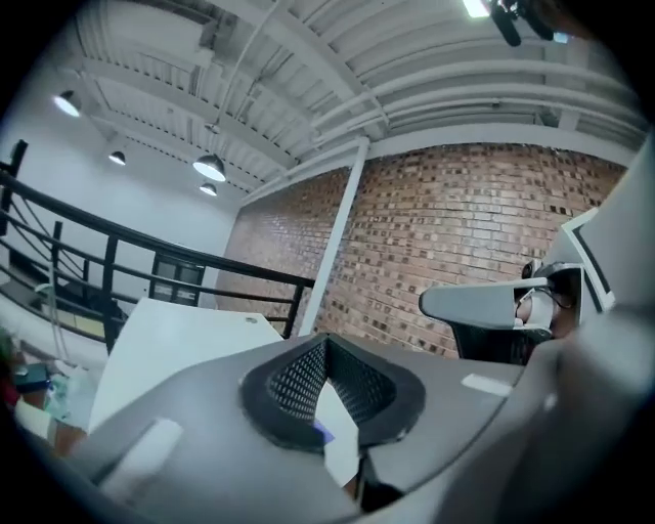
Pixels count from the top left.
Am I right that pixel [241, 297] is closer to the camera than pixel [263, 149], or not? (Y/N) -> Y
How far is pixel [336, 159] from me, looking through this camera? Answer in a sentence. -> From the lens, pixel [336, 159] is about 186.8 centimetres away.
How much farther off is pixel [237, 294] than pixel [444, 266]? Answer in a sentence. -> The range offset of pixel [237, 294] beyond pixel [444, 266] is 20.8 centimetres.
depth of pixel [326, 264]
Answer in a sentence. -> Along the camera's viewing axis, pixel [326, 264] is 128.6 centimetres out.
